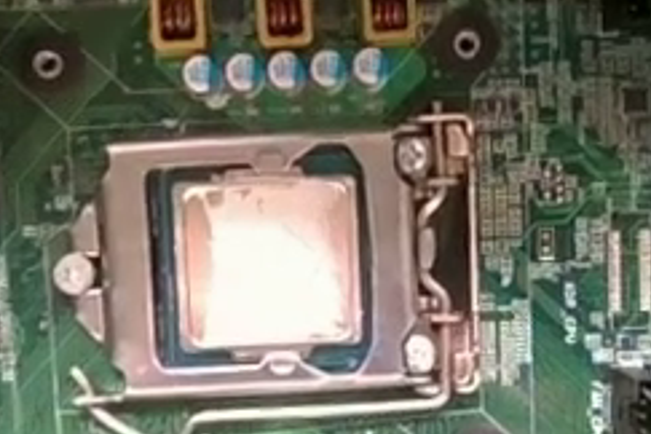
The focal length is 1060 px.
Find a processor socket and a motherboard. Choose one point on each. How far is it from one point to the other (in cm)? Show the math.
Processor socket: at (293, 263), depth ≈ 18.9 cm
Motherboard: at (172, 116), depth ≈ 18.8 cm
Gap in the image plane ≈ 3.4 cm
Depth gap = 18.9 - 18.8 = 0.1 cm
Straight-line distance = √(gap in the image plane² + depth gap²) = √(3.4² + 0.1²) = 3.4 cm
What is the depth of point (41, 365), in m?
0.19
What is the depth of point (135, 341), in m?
0.19
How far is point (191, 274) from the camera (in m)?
0.19
